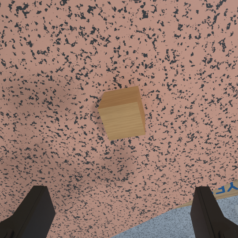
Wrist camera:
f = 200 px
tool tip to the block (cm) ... 9.5
